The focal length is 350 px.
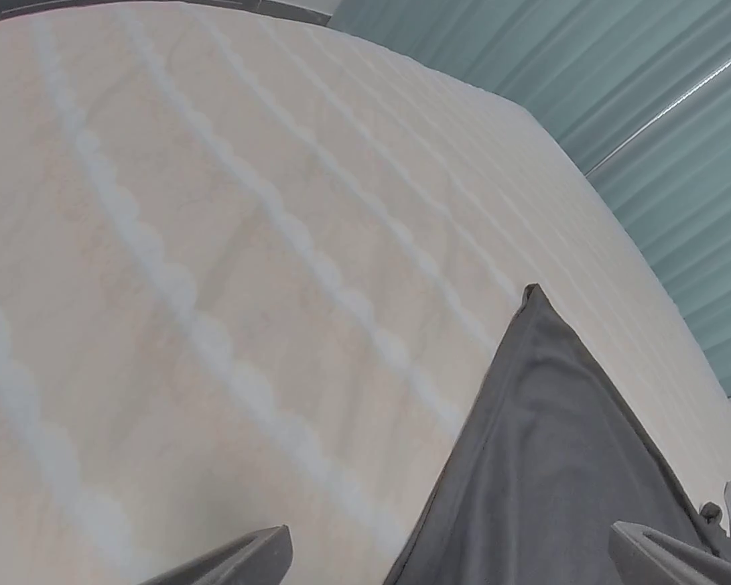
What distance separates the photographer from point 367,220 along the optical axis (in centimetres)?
25.3

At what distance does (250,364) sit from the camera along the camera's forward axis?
0.506 feet

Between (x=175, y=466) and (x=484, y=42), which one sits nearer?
(x=175, y=466)

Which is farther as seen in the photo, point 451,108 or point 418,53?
point 418,53

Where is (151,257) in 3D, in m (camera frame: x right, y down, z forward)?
(-0.100, -0.019, 0.159)

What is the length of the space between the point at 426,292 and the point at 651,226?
1490 mm

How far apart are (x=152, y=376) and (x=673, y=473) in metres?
0.479

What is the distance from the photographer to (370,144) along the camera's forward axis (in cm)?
32.5

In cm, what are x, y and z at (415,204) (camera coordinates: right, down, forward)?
(4.0, -7.6, 29.9)

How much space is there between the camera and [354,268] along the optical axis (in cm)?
22.0

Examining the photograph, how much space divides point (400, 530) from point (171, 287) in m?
0.151

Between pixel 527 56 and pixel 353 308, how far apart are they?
5.495ft

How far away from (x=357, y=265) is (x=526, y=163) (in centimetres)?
55.9

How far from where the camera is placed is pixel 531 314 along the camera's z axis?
279mm

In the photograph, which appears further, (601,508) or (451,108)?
(451,108)

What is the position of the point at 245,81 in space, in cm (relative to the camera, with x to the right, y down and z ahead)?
(-10.8, -18.2, 28.6)

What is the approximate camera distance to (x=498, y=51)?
138.5 cm

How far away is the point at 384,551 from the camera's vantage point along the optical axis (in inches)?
4.98

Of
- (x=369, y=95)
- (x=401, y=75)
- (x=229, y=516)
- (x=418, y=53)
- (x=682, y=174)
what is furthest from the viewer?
(x=418, y=53)

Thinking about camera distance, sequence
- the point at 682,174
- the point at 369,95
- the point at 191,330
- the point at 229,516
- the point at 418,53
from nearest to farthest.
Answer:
the point at 229,516
the point at 191,330
the point at 369,95
the point at 682,174
the point at 418,53

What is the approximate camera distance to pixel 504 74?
4.584 ft

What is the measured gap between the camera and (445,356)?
8.44 inches

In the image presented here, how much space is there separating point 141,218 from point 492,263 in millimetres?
270
